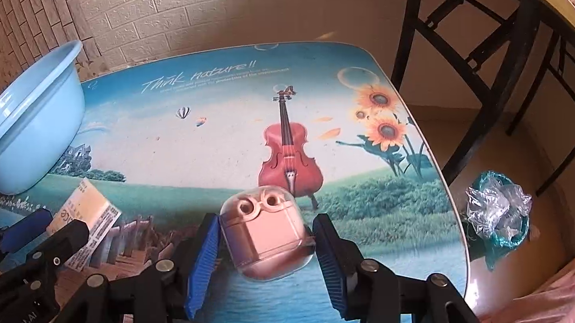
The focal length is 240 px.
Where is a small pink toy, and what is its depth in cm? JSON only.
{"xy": [268, 240], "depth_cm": 9.7}
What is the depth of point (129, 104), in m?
0.265
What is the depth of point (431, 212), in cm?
14.1
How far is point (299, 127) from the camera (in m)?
0.207
